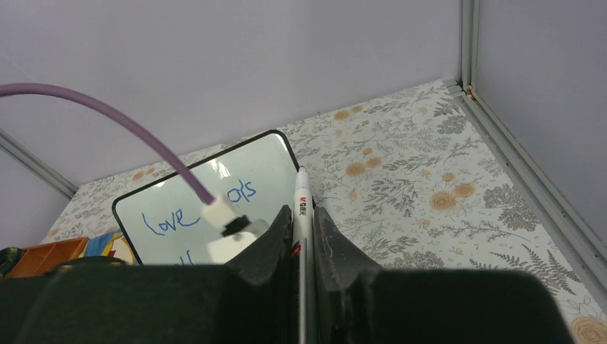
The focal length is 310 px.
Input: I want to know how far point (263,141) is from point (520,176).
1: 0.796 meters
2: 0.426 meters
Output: 2
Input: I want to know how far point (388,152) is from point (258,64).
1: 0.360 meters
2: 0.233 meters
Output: 1
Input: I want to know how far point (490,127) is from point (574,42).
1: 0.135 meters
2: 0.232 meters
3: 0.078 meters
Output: 2
